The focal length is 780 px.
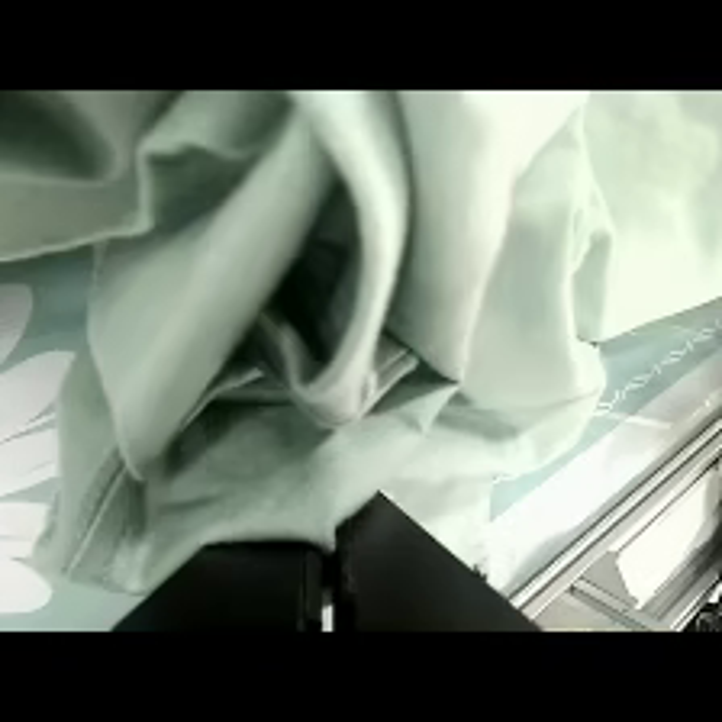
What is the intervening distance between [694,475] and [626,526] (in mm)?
79

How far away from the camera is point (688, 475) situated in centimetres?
47.0

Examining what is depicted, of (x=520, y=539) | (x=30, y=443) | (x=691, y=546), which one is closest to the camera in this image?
(x=30, y=443)

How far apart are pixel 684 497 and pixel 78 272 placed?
42.4 centimetres

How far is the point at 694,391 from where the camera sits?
0.439m

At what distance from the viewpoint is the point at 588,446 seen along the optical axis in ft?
1.220

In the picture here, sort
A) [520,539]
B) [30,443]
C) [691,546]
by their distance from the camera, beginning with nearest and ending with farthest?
[30,443]
[520,539]
[691,546]

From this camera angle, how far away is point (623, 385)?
37.4 cm

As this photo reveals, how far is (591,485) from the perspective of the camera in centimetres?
38.8

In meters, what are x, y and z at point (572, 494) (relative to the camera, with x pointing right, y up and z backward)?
(0.115, -0.059, -0.377)

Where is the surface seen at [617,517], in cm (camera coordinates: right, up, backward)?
(15.3, -7.9, -42.2)

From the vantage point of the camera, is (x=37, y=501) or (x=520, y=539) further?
(x=520, y=539)

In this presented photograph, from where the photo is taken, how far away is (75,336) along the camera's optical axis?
17.9 cm

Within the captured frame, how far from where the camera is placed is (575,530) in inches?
15.49

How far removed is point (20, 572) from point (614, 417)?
0.288 m

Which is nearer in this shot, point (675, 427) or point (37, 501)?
point (37, 501)

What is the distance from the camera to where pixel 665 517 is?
0.469m

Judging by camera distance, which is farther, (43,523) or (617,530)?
(617,530)

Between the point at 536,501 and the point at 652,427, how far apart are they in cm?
10.3

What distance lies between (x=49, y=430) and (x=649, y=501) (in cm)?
36.4

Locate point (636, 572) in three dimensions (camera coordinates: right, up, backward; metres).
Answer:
(0.179, -0.119, -0.463)

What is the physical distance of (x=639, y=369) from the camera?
38.1 centimetres

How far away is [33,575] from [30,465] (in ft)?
0.099
